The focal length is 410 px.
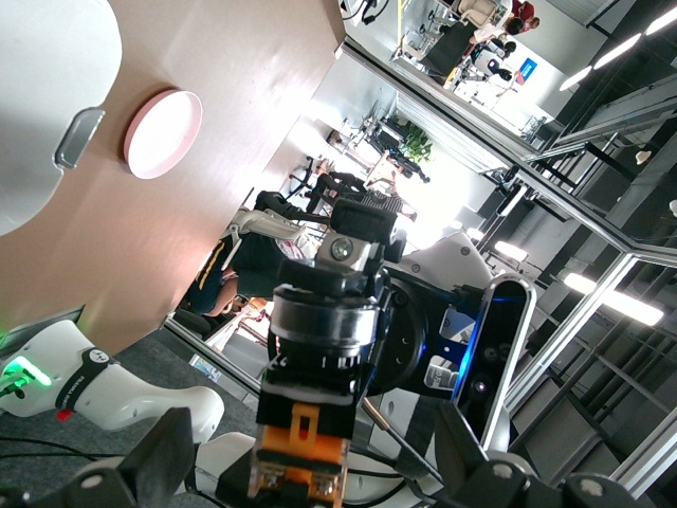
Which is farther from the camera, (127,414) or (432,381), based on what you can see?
(127,414)

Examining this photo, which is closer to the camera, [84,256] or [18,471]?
[84,256]

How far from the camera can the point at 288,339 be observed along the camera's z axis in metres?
0.176

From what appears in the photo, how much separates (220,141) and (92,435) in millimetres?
825

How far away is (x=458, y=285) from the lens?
307mm

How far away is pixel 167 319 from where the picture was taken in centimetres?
154.8

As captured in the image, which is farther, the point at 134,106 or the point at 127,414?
the point at 127,414

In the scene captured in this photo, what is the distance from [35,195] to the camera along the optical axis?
380 millimetres

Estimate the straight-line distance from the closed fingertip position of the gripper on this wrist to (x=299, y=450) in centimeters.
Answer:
2.7

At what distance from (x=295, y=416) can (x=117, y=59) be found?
36.1 cm

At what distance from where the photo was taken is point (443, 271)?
0.312m

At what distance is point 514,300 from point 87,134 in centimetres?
40.5

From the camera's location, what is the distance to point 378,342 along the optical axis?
26.7cm

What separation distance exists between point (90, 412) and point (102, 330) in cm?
35.6

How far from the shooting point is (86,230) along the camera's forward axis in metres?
0.758

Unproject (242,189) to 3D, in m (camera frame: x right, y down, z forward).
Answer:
(-0.345, -0.238, 1.425)

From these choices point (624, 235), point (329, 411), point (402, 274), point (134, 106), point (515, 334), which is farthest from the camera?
point (624, 235)

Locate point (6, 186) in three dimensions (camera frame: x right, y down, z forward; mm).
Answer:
(-286, -61, 347)

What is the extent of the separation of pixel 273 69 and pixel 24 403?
924 mm

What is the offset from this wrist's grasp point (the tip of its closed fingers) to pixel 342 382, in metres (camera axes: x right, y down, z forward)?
(0.010, -0.008, 0.015)

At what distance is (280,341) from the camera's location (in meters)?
0.182

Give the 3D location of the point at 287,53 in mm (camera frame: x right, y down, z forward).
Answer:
(-142, -531, 1057)

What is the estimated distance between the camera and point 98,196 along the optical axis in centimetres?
73.0

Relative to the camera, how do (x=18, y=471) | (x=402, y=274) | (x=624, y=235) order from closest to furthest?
(x=402, y=274), (x=18, y=471), (x=624, y=235)

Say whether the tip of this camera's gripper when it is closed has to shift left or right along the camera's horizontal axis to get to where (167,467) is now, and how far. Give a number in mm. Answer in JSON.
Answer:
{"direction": "left", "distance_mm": 44}

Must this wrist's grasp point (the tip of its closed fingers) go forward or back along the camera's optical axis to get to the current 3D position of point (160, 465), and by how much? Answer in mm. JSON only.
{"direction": "back", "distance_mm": 42}
